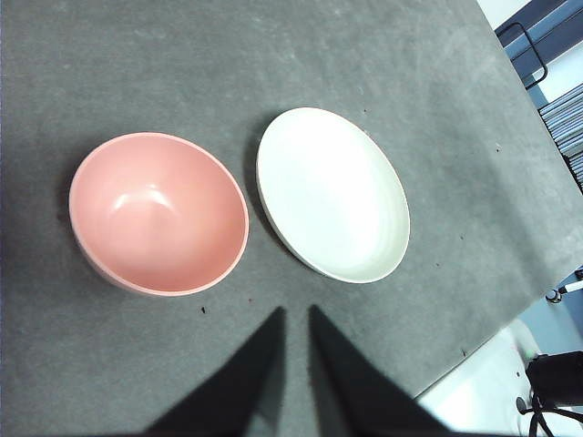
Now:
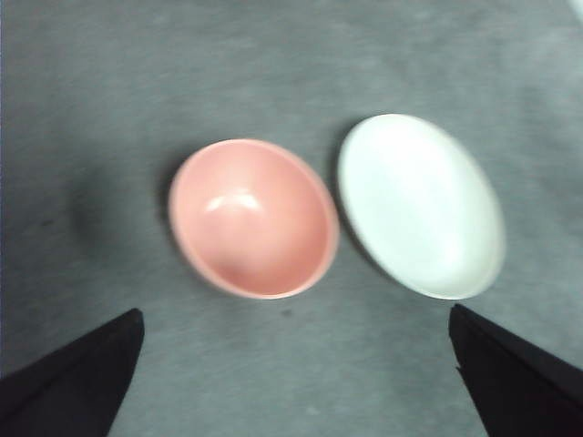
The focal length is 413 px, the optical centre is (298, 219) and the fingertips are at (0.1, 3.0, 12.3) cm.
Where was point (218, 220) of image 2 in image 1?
[125, 218]
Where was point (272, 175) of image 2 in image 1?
[185, 169]
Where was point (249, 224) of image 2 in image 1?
[160, 221]
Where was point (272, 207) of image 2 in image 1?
[185, 202]
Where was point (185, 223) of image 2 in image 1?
[86, 223]
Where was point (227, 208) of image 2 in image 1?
[135, 204]
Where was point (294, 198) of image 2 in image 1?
[209, 193]
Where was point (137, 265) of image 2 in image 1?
[33, 271]
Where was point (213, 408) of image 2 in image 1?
[124, 414]
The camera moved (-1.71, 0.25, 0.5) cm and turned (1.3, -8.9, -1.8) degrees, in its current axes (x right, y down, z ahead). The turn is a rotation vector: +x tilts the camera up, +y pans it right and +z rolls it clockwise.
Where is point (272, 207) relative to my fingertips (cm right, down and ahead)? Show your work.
In image 1: (185, 202)
Lens distortion: small
Corrected for the turn = (185, 202) rotated by (-1.3, 8.9, 1.8) degrees = (252, 209)
Parallax in x = 252 - 272 = -20 px
Pixels from centre = 252 - 298 = -46 px
Depth = (focal length · move right - pixels from centre · move ahead) / parallax = (413 · (-1.71) - (-46) · 0.5) / (-20) = (-706.23 - (-23)) / (-20) = -683.23 / (-20) = 34.2 cm
Right of the camera = (x - centre x) · depth / focal length = (272 - 298) · 34.2 / 413 = -2.2 cm
Down from the camera = (y - centre y) · depth / focal length = (207 - 219) · 34.2 / 413 = -1.0 cm
Offset = (right, down, depth) - fingertips = (-2.2, -1.0, 34.2) - (0.1, 3.0, 12.3) = (-2.3, -4.0, 21.9) cm
Between the fingers? no
